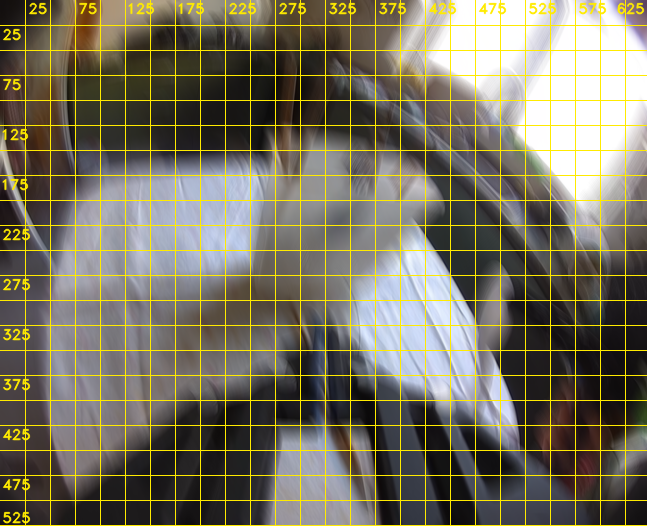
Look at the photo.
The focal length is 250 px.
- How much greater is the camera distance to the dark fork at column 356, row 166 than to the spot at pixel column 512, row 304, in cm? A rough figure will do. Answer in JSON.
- {"result_cm": 6}
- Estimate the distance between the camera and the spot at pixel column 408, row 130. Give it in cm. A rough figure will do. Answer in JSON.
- {"result_cm": 65}
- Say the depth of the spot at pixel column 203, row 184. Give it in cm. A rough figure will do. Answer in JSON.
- {"result_cm": 34}
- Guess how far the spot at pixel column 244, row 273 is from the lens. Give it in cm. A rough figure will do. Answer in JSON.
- {"result_cm": 27}
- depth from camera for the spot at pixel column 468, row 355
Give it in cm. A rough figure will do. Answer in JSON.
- {"result_cm": 31}
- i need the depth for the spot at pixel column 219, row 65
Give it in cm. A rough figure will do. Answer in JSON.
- {"result_cm": 110}
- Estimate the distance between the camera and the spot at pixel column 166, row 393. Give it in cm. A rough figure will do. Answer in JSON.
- {"result_cm": 17}
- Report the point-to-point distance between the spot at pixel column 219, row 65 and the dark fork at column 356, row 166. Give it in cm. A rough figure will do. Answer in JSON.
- {"result_cm": 163}
